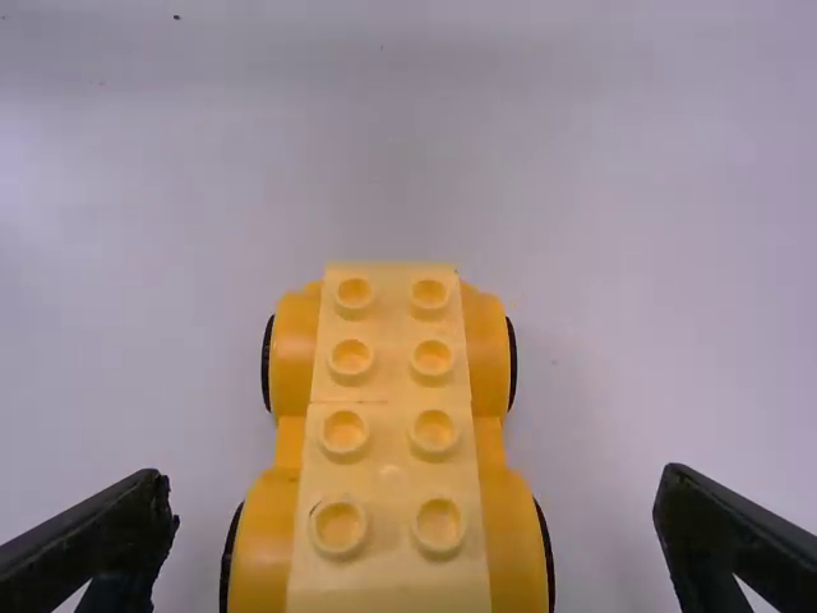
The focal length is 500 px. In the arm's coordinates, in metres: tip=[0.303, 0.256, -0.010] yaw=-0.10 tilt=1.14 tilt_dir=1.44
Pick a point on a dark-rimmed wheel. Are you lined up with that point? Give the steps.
Dark-rimmed wheel: at (268, 332)
Going straight down, the gripper lands at: (413, 496)
Error right in the picture ~ -0.035 m
Error up in the picture ~ 0.039 m
Picture right, in the arm's axes = (cos(yaw), sin(yaw)) = (cos(-0.10), sin(-0.10)) = (0.995, -0.100)
Picture up, in the arm's axes = (-sin(yaw), cos(yaw)) = (0.100, 0.995)
Move = error right * picture right + error up * picture up = -0.035 * (0.995, -0.100) + 0.039 * (0.100, 0.995) = (-0.031, 0.042) m
Target = tip + move = (0.303, 0.256) + (-0.031, 0.042) = (0.272, 0.298) m
Distance to move = sqrt((-0.031)**2 + 0.042**2) = 0.052 m
Lined up (within 0.02 m)? 0.052 >= 0.02, so no
